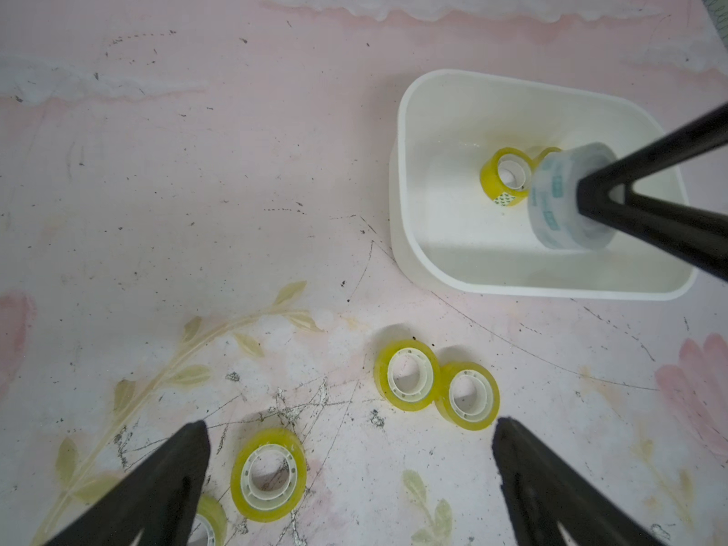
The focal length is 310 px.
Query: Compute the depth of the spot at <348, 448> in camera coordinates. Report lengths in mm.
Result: 227 mm
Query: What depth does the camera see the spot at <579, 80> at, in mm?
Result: 356 mm
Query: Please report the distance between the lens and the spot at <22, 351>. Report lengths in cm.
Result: 19.6 cm
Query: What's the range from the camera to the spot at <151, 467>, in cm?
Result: 7.3 cm
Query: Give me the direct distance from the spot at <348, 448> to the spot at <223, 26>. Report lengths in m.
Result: 0.362 m
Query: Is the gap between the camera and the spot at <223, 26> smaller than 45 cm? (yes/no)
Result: yes
